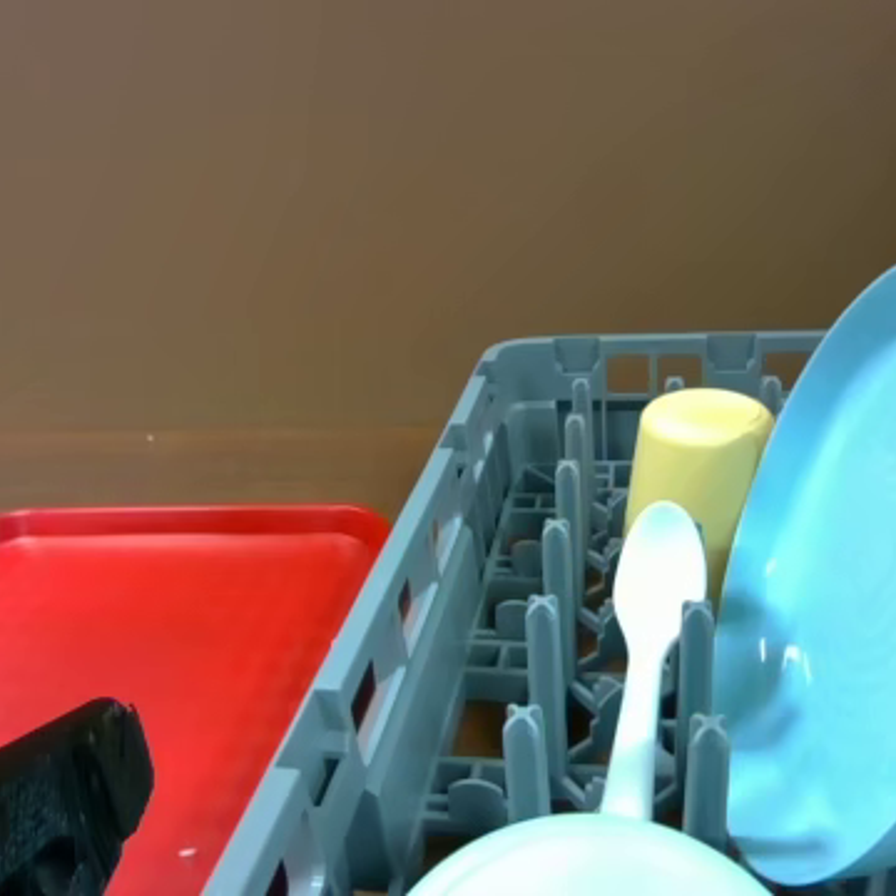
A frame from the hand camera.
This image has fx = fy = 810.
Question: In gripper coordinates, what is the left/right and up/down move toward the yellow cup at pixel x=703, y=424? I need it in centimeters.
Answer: 7.2 centimeters to the right, 5.6 centimeters down

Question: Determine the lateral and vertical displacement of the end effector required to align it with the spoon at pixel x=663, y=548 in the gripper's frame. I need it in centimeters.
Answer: 5.0 centimeters to the right, 8.2 centimeters down

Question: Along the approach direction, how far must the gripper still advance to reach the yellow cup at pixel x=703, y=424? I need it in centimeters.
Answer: Approx. 22.8 centimeters

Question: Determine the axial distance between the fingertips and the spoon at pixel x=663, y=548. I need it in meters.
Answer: Approx. 0.176 meters

